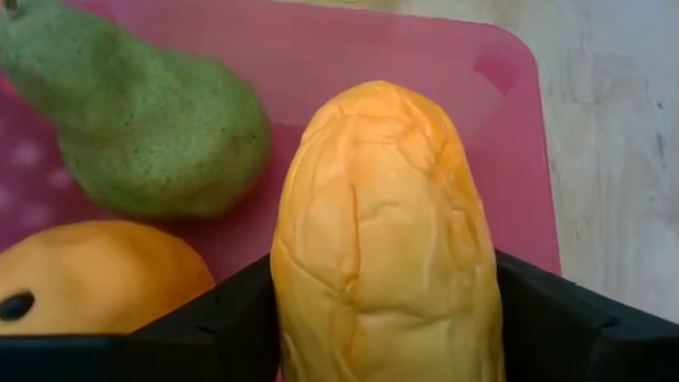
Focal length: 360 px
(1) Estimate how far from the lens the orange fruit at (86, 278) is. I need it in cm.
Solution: 9.3 centimeters
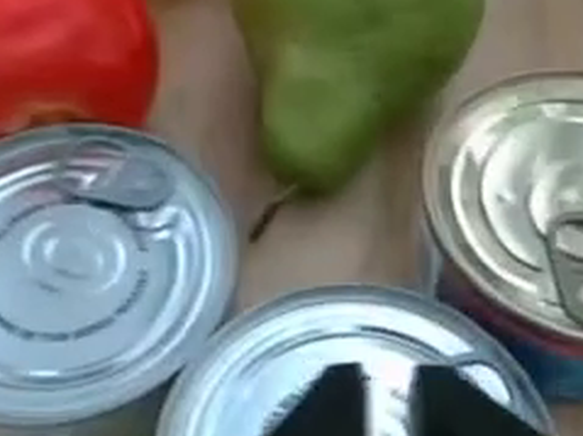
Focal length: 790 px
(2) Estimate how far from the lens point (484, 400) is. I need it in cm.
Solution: 8.9 centimeters
